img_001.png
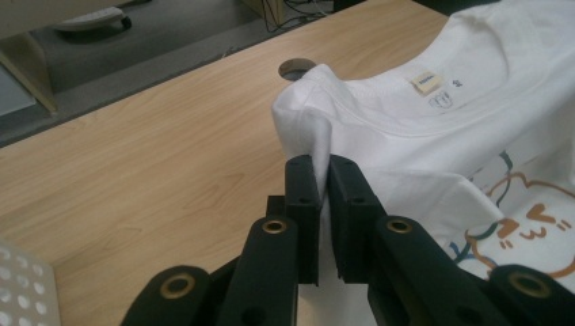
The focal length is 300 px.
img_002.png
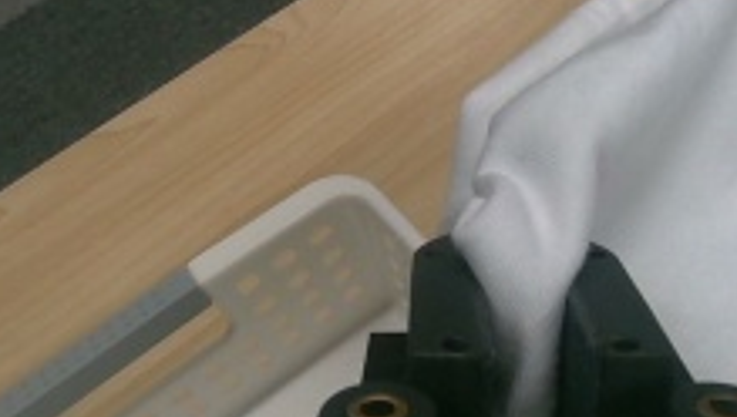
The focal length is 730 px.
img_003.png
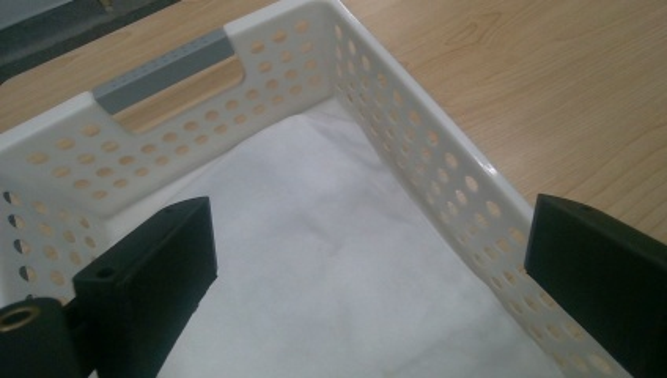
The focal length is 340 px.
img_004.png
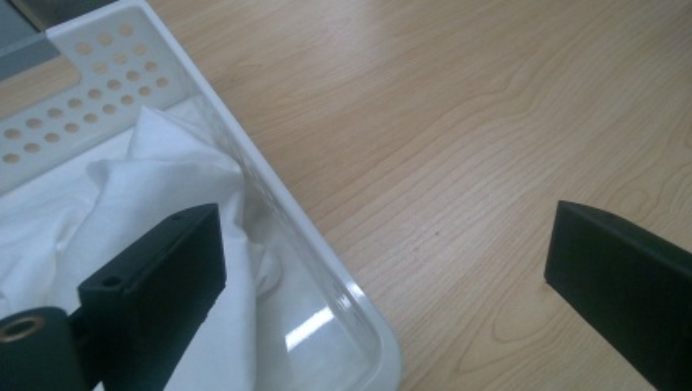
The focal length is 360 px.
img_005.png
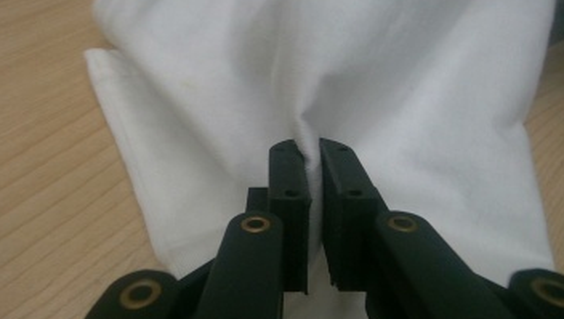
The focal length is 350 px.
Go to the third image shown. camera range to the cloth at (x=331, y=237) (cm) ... 20.6
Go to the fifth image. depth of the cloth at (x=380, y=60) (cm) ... 12.0
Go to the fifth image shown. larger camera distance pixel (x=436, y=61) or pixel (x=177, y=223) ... pixel (x=436, y=61)
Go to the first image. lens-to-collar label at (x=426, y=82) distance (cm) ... 17.7
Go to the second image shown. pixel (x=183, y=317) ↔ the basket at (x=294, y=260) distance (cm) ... 4.2
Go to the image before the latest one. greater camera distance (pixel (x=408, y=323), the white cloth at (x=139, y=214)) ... pixel (x=408, y=323)
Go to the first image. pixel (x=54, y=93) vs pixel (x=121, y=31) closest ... pixel (x=54, y=93)
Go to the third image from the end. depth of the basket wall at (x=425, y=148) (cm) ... 18.2
